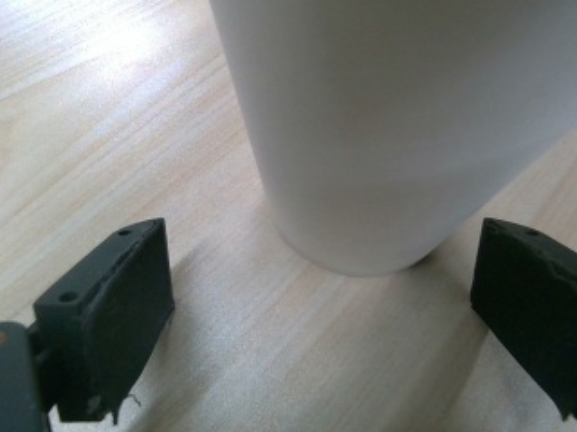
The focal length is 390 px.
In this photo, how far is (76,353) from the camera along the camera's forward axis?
0.194 ft

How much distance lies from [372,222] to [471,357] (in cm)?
4.8

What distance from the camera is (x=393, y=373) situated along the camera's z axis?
100 mm

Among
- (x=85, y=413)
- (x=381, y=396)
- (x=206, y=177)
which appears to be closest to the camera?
(x=85, y=413)

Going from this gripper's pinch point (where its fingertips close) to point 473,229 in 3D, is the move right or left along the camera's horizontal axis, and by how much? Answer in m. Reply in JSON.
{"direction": "right", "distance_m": 0.048}

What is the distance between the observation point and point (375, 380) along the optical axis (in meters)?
0.099

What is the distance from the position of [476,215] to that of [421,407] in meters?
0.061

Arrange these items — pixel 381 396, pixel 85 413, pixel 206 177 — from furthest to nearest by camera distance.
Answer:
pixel 206 177 → pixel 381 396 → pixel 85 413

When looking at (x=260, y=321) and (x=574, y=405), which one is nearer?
(x=574, y=405)

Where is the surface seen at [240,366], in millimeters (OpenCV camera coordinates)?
(-12, 39, 101)

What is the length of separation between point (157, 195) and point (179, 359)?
5.2 cm

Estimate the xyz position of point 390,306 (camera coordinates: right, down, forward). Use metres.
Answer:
(0.028, 0.025, 0.108)

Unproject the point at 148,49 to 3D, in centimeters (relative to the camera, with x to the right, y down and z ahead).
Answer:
(-6.0, -7.2, 16.7)

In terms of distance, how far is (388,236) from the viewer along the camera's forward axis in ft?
0.301

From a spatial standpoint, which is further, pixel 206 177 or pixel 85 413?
pixel 206 177

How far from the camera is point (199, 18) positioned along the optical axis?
181 mm

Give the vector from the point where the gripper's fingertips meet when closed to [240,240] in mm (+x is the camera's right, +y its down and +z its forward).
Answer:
(-23, 0, 7)

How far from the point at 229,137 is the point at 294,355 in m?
0.078

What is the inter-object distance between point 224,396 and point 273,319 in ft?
0.075

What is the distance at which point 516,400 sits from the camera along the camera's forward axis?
0.095m

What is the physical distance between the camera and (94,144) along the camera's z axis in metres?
0.139

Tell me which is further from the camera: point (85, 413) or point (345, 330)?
point (345, 330)

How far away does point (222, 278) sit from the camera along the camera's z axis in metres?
0.114

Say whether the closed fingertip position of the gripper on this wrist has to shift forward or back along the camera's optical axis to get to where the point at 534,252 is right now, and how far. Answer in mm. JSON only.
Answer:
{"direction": "back", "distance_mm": 38}

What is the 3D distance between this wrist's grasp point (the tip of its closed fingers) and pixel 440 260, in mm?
37

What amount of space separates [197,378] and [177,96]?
0.341 feet

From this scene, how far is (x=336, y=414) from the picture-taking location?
0.312 ft
